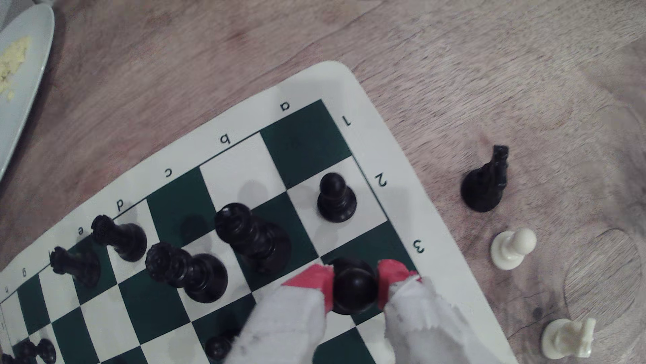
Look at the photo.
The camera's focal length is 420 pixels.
I'm trying to figure out how much farther back the spot at x=587, y=192 is than the spot at x=170, y=282. Any idea? -> About 3.3 centimetres further away.
I'm trying to figure out how much farther back the spot at x=507, y=48 is than the spot at x=152, y=258. Any idea? -> About 7.5 centimetres further away.
I'm trying to figure out how much farther back the spot at x=453, y=72 is than the spot at x=504, y=247. Any idea? -> About 4.0 centimetres further away.
What's the z-distance of the chess mat at x=434, y=224 from the camera? -> Estimated at 19.4 centimetres.
From the camera, how far is the spot at x=404, y=219? -> Looks like 19.6 centimetres.
